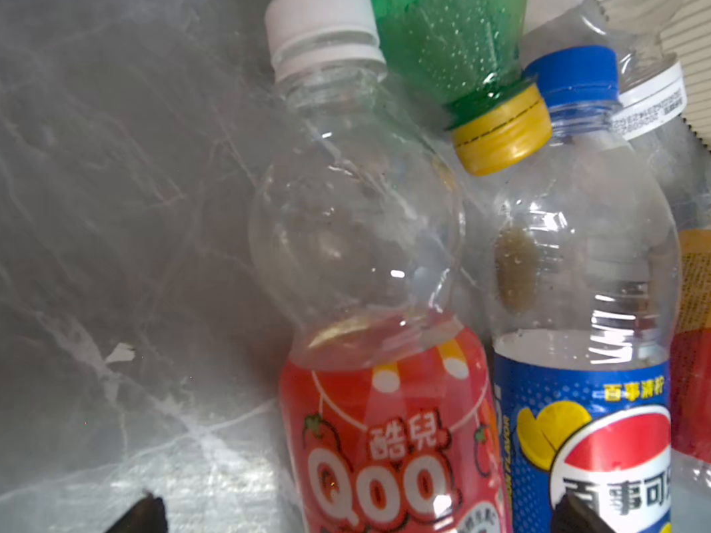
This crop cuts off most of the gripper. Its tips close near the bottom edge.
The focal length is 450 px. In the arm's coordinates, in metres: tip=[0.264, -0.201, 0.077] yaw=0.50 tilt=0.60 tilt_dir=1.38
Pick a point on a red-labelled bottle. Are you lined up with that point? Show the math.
Red-labelled bottle: pixel (387, 497)
Where the gripper would land, going straight down: (328, 486)
Gap right in the picture ≈ 0.011 m
Gap up in the picture ≈ 0.000 m
Picture right, in the arm's axes = (cos(yaw), sin(yaw)) = (cos(0.50), sin(0.50)) = (0.878, 0.479)
Picture up, in the arm's axes = (-sin(yaw), cos(yaw)) = (-0.479, 0.878)
Move = gap right × picture right + gap up × picture up = 0.011 × (0.878, 0.479) + 0.000 × (-0.479, 0.878) = (0.010, 0.005) m
Goal = tip + move = (0.264, -0.201) + (0.010, 0.005) = (0.274, -0.196) m
Length of the move = √(0.010² + 0.005²) = 0.011 m
Lined up (within 0.02 m)? 0.011 < 0.02, so yes
